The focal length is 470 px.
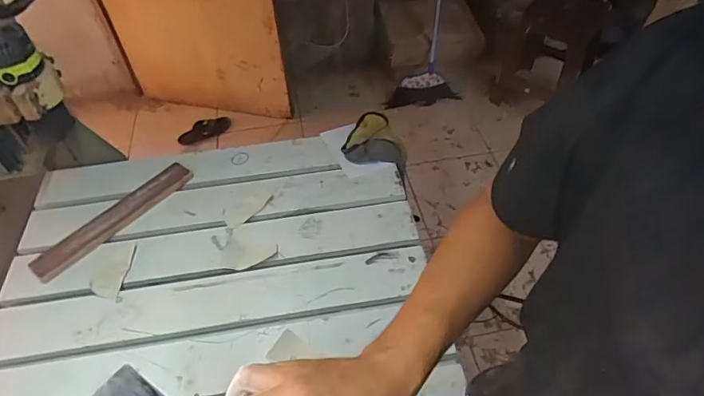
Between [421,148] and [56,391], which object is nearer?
[56,391]

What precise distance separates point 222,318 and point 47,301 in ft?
0.923

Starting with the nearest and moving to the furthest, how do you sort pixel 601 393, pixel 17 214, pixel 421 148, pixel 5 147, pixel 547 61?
1. pixel 601 393
2. pixel 5 147
3. pixel 17 214
4. pixel 421 148
5. pixel 547 61

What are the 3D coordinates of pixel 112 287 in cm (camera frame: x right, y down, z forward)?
(-38.7, 14.5, 76.0)

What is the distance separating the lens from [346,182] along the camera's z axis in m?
0.899

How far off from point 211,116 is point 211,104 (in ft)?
0.181

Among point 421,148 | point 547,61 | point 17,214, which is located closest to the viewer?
point 17,214

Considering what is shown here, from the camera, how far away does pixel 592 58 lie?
2.049 metres

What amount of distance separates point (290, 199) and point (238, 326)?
0.840 feet

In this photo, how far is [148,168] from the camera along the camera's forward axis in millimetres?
952

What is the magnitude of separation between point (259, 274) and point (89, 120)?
198.9cm

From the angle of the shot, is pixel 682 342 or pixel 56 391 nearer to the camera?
pixel 682 342

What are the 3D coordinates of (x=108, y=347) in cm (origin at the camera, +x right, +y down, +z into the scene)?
(-35.6, 21.9, 69.0)

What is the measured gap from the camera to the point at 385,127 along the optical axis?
98.8cm

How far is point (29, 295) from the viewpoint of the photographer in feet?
2.463

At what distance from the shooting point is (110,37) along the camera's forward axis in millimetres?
2025

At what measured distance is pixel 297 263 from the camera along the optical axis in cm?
78.3

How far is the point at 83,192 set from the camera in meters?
0.901

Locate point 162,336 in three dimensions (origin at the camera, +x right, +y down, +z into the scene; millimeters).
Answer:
(-284, 208, 706)

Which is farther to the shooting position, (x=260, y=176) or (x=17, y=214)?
(x=17, y=214)

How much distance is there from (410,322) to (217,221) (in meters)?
0.526

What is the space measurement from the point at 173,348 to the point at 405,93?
174.8cm

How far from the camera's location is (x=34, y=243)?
2.765 feet
